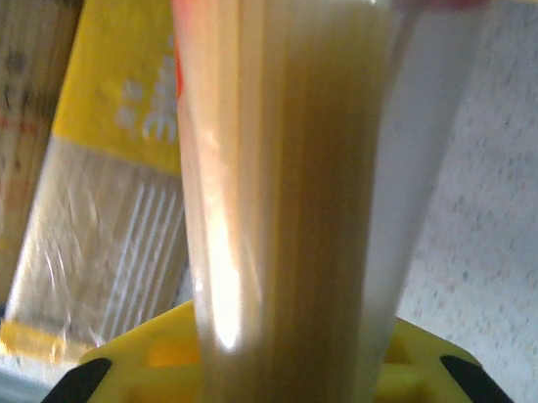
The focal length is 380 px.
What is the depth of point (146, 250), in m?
0.203
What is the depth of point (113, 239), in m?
0.199
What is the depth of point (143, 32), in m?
0.181
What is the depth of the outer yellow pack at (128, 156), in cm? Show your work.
Actual size ≈ 19.3 cm
Opposite edges: (77, 358), (169, 1)
Apparent size = √((169 - 77)² + (358 - 1)²) = 369 px
Distance from the camera = focal length · actual size / apparent size = 380 · 19.3 / 369 = 19.9 cm
